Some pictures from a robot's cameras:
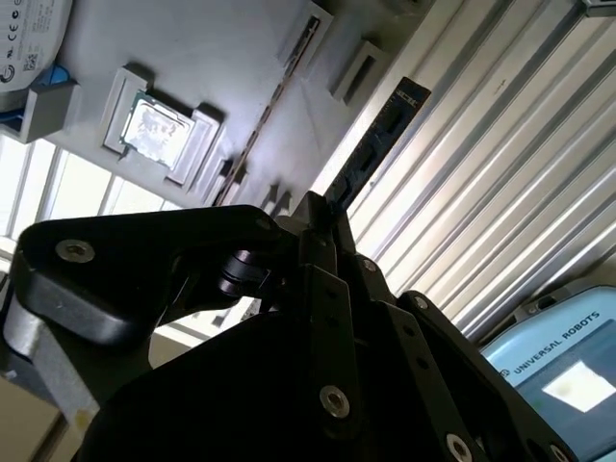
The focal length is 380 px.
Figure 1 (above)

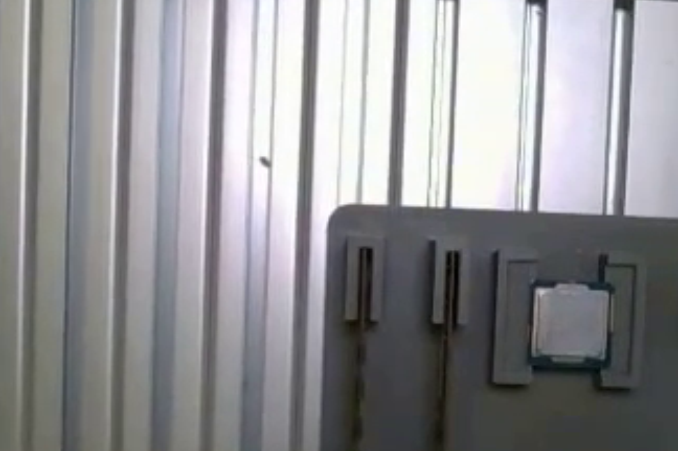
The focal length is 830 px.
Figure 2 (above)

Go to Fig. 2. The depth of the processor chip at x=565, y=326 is 13.8 inches.
